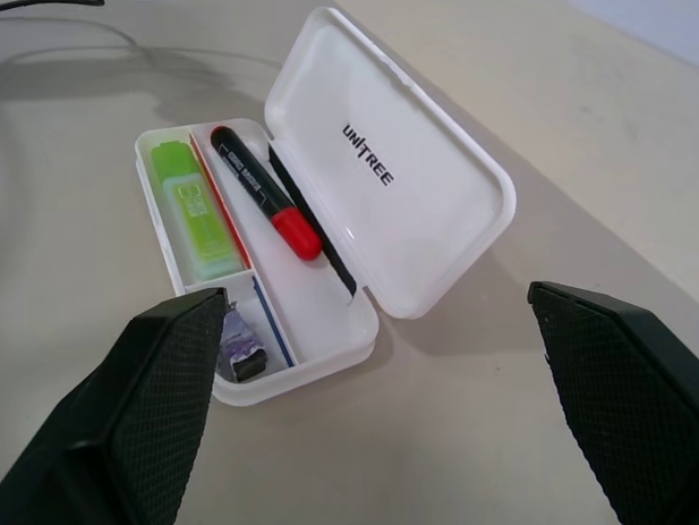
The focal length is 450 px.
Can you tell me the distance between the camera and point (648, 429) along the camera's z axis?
6.4cm

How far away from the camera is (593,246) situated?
31.6cm

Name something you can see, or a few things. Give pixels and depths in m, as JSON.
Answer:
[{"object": "red marker", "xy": [265, 192], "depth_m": 0.277}, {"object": "light-green highlighter", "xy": [194, 210], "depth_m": 0.265}]

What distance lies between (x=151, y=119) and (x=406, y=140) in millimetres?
220

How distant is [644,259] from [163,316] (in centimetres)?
33.6

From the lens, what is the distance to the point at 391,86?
0.23m

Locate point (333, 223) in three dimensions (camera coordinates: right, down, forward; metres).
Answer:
(-0.009, -0.022, 0.262)

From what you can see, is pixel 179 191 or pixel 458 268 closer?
pixel 458 268

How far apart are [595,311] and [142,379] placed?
0.07 m

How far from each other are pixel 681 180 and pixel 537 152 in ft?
0.41

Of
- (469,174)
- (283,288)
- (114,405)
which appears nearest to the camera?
(114,405)

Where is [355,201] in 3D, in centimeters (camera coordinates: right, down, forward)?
(0.3, -3.4, 25.3)

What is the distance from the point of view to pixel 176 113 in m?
0.35

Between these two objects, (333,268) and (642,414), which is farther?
(333,268)

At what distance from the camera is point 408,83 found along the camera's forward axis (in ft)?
0.73

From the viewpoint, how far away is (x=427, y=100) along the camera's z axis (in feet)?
0.69

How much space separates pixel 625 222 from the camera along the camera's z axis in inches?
13.33

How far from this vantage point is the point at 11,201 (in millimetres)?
269
